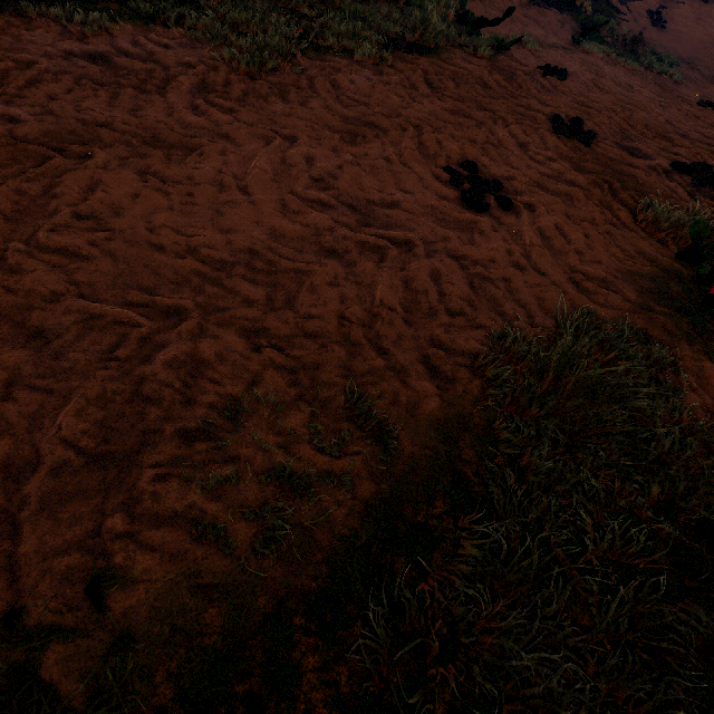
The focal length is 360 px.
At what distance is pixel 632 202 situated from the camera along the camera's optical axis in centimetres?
336

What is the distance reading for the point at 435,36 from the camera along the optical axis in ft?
18.5

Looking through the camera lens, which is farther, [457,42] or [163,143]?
[457,42]

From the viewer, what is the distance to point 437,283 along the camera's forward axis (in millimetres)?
2070

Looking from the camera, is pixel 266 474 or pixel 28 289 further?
pixel 28 289

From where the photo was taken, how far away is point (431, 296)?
1.97 m

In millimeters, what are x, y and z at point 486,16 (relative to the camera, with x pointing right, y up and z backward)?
(2935, 7697, -8062)

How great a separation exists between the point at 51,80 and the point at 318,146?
1.93 m

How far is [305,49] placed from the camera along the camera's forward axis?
4.15m

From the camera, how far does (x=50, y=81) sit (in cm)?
254

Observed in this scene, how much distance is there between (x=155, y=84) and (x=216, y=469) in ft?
10.7

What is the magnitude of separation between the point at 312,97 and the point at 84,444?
3.55m

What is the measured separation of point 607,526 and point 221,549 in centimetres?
141

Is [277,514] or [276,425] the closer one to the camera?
[277,514]

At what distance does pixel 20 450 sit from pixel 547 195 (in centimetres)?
376

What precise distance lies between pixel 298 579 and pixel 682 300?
303 centimetres

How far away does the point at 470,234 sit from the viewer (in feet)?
8.18

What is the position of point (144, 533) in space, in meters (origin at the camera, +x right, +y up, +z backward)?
(-0.64, -0.53, -1.07)

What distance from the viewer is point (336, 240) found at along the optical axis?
6.90 feet

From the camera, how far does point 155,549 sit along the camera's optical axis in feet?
3.48

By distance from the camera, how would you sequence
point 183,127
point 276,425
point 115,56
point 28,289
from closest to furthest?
point 276,425 → point 28,289 → point 183,127 → point 115,56

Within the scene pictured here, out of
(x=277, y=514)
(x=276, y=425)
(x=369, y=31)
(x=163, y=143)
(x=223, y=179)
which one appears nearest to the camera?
(x=277, y=514)

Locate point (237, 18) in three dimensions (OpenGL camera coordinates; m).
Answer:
(-1.33, 3.75, -3.95)
